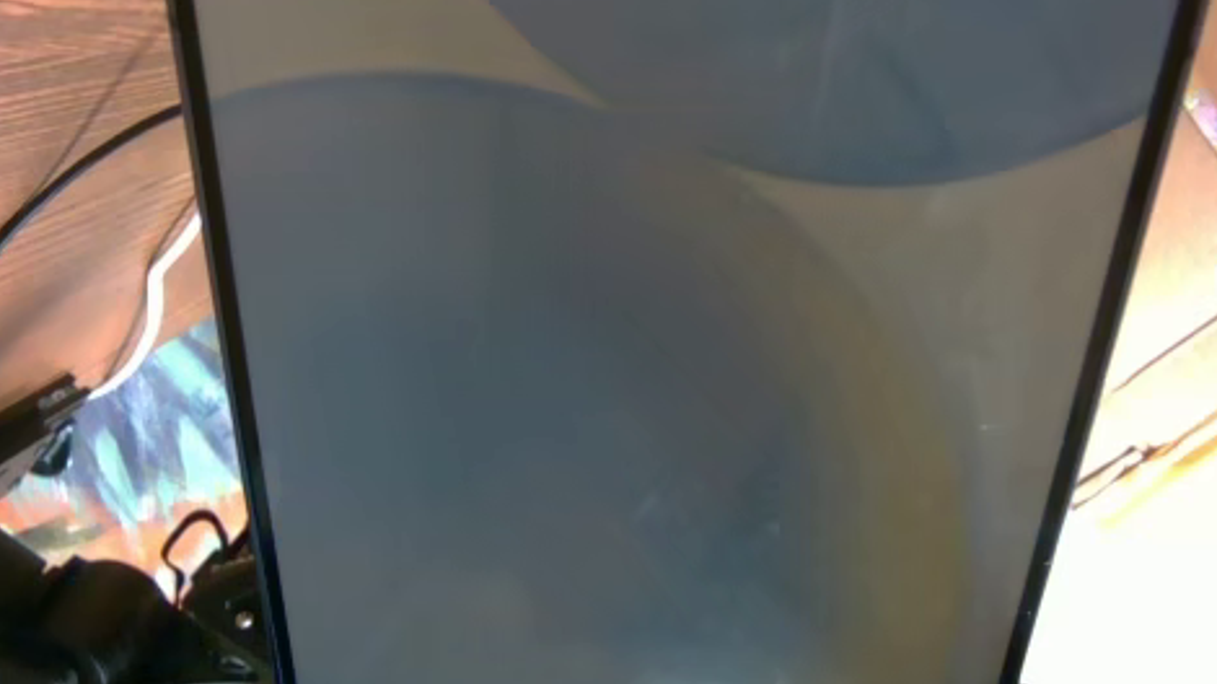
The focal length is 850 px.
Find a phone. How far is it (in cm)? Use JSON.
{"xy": [674, 226], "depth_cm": 6.9}
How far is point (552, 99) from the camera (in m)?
0.065
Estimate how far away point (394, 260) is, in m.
0.070
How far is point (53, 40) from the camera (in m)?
0.281
